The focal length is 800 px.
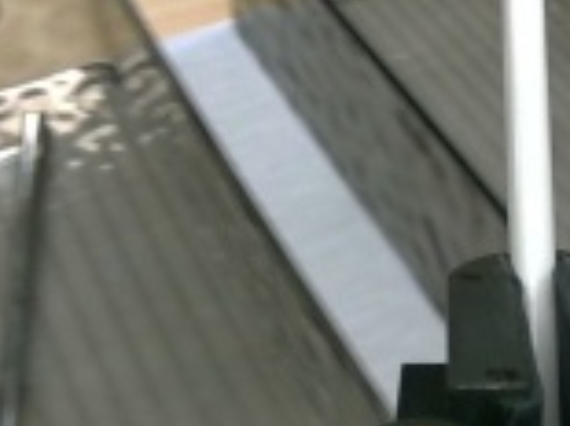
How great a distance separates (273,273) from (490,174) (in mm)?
129

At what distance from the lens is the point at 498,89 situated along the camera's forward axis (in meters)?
0.332

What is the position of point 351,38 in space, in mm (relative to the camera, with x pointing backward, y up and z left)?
(-245, 52, -21)

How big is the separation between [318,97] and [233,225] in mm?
78

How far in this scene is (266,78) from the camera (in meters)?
0.345

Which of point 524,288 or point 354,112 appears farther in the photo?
point 354,112

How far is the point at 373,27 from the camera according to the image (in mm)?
362

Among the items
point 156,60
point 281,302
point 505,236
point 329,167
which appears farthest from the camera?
point 329,167

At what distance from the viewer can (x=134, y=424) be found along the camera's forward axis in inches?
9.92

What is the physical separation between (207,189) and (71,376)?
72 mm

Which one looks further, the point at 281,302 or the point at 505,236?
the point at 281,302

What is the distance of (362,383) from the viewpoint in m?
0.172

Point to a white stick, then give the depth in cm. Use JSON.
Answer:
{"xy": [527, 60], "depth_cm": 11.2}

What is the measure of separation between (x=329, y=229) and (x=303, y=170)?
0.030 meters

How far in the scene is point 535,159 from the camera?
10.2cm

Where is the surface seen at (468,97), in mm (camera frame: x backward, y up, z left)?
(-331, 49, -77)

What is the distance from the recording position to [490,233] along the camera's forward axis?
208mm

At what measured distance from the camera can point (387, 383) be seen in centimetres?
25.2
